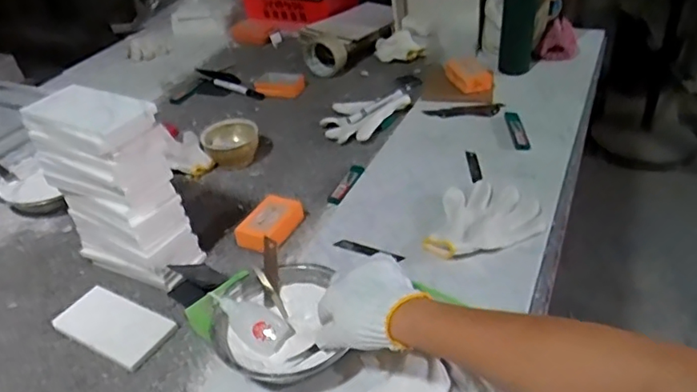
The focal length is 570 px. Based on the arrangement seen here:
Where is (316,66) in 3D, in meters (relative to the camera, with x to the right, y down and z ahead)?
(-0.073, -0.302, 1.314)

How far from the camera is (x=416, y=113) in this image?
1.12m

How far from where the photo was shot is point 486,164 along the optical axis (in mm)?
943

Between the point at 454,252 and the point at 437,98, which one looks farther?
the point at 437,98

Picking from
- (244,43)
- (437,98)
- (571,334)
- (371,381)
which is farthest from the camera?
(244,43)

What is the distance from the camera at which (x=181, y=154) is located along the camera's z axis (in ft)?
3.42

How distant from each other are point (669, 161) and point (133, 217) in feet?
8.08

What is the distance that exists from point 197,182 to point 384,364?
20.15 inches

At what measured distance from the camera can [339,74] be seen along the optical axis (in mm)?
1306

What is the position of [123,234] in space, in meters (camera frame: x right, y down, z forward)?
(-0.285, 0.049, 0.719)

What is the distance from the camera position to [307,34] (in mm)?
1347

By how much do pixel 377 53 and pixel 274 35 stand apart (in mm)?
296

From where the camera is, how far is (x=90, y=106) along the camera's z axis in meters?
0.67

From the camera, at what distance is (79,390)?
0.64 meters

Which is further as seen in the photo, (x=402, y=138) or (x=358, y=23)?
(x=358, y=23)

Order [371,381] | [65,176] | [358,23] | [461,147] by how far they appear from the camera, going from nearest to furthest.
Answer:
[371,381]
[65,176]
[461,147]
[358,23]

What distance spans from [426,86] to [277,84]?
1.057 ft

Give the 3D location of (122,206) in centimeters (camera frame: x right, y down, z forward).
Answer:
(-27.1, 1.2, 67.9)

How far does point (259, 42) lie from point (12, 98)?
2.045ft

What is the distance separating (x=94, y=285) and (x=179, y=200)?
17.8 cm

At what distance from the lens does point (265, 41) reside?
5.115ft

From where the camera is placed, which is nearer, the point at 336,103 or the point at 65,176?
the point at 65,176

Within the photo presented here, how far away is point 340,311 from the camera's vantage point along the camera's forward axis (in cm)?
53.3
